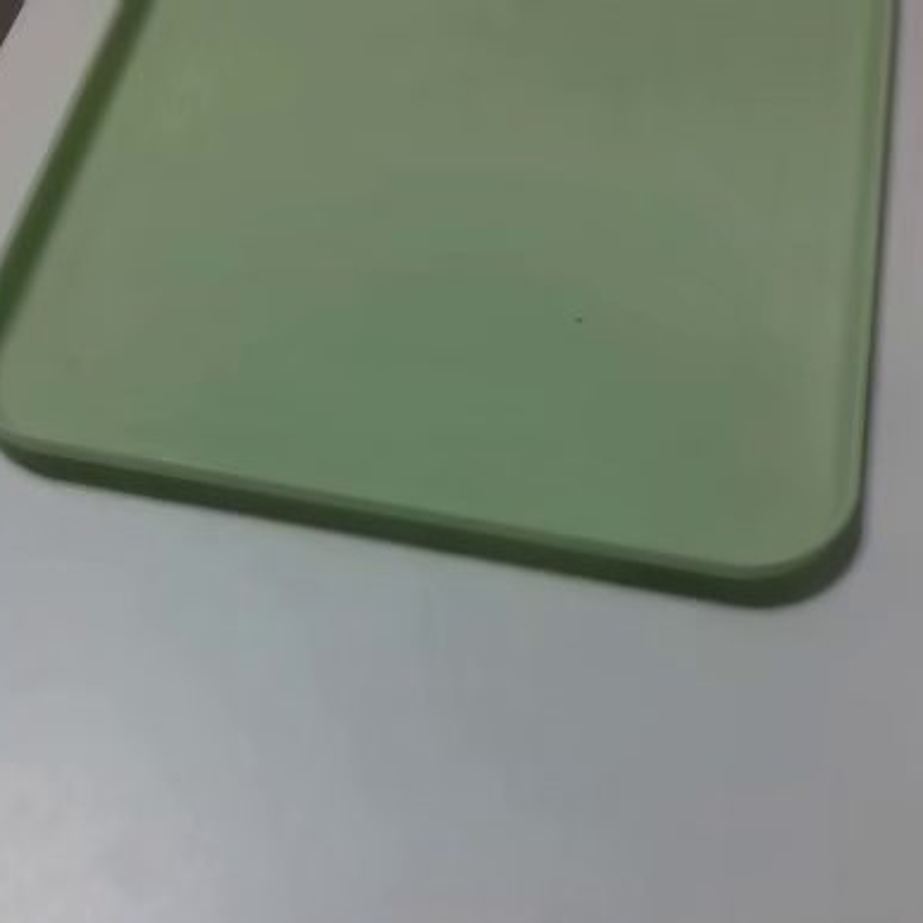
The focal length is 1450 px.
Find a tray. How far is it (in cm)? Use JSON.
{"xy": [473, 275], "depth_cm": 45.5}
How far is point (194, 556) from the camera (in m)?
0.405
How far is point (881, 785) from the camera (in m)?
0.368
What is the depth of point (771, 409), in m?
0.428
